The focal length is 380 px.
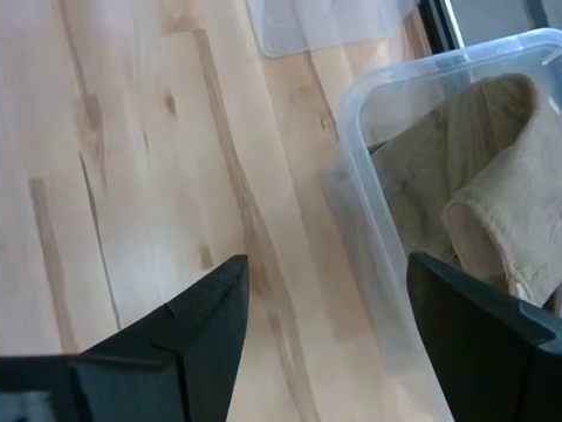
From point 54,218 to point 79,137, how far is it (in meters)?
0.07

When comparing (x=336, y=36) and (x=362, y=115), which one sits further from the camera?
(x=336, y=36)

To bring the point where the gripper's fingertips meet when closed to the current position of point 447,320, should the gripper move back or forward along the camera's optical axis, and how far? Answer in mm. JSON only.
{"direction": "back", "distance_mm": 27}

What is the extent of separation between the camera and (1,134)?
33.2 cm

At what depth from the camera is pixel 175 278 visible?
0.33 metres

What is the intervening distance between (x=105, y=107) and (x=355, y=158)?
24.5 centimetres

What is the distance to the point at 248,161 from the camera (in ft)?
1.17

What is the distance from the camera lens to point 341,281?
1.153ft

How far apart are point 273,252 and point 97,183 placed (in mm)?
164

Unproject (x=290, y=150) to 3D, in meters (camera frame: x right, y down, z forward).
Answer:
(0.010, -0.058, 0.364)

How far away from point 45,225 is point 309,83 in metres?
0.27

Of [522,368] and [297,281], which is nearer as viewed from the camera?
[522,368]

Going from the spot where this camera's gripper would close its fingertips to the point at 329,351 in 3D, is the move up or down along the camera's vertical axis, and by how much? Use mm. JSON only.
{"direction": "down", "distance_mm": 108}

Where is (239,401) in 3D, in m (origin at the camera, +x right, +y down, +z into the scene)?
(-0.035, 0.162, 0.326)

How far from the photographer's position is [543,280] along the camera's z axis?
0.17 meters

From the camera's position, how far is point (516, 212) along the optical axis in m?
0.16

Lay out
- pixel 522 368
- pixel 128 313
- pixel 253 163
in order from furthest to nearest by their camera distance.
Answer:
pixel 253 163 → pixel 128 313 → pixel 522 368

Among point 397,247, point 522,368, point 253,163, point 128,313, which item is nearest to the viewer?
point 522,368

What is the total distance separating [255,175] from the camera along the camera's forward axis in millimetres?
356

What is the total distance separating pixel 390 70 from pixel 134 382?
22.4cm

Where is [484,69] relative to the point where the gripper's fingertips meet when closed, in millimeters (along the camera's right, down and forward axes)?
(120, -113, 139)

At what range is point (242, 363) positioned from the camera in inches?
13.01

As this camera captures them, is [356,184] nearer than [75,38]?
Yes

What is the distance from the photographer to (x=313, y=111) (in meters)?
0.37

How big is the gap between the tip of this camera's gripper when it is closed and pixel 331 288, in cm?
24.9

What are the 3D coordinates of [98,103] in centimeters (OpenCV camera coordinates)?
(-16.2, -9.6, 34.7)
